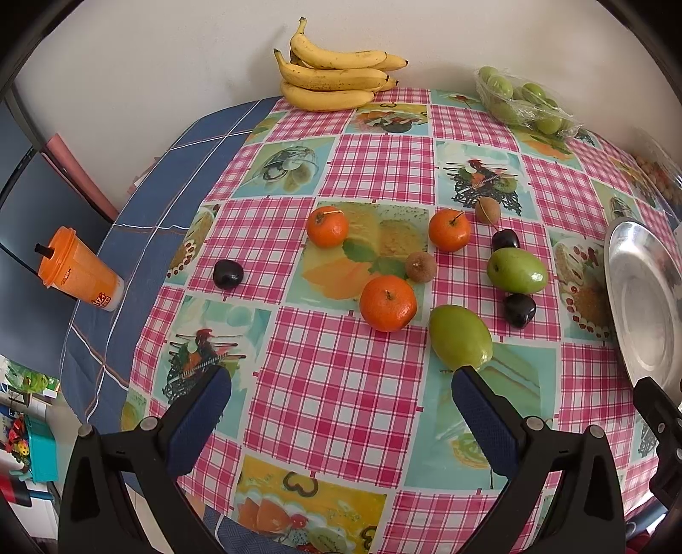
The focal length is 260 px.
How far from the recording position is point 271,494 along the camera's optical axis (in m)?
0.154

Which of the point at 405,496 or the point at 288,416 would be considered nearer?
the point at 405,496

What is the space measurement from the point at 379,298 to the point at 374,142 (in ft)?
0.769

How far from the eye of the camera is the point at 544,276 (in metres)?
0.163

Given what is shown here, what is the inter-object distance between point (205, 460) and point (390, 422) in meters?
0.162

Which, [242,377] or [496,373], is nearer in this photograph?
[496,373]

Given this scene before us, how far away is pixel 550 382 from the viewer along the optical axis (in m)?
0.149

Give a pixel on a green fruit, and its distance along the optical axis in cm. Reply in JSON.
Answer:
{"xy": [460, 339], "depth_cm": 15.3}

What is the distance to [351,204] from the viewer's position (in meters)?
0.256

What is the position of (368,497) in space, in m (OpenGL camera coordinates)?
(0.020, -0.146, -0.144)

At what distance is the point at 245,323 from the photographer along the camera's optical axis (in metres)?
0.222

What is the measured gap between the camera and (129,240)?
1.085 feet

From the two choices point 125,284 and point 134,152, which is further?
point 134,152

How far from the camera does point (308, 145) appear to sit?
1.037ft

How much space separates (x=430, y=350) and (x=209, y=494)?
22.6cm

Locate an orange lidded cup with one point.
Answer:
(77,273)

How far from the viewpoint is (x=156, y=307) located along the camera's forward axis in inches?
9.97

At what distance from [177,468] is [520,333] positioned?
0.752 ft

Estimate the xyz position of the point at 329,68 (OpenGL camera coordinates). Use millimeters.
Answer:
(-17, 366, -310)
